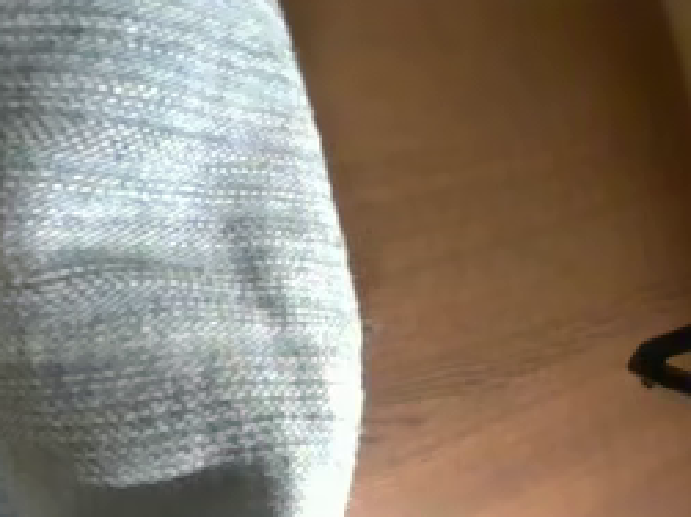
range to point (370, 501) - 19.8 in
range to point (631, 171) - 28.0 in
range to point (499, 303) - 23.5 in
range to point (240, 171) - 3.3 in
